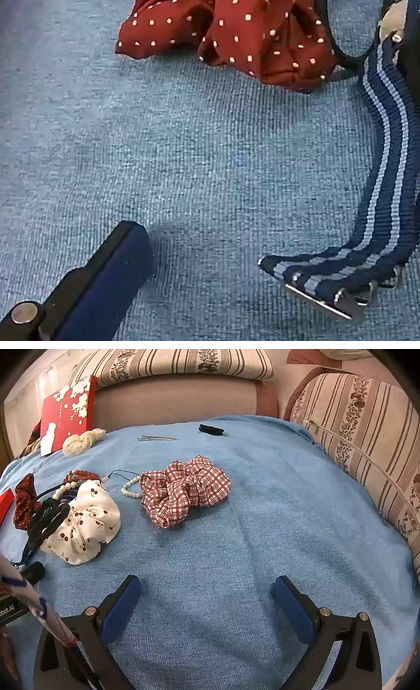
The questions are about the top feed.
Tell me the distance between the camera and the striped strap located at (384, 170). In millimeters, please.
104mm
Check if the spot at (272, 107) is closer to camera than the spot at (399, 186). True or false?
false
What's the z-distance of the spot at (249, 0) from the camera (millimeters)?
102mm
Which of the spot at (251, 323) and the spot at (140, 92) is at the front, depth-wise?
the spot at (251, 323)
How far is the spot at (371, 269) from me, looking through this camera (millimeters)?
80mm
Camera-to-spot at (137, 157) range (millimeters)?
132mm
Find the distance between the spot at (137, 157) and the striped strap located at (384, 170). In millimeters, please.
77mm
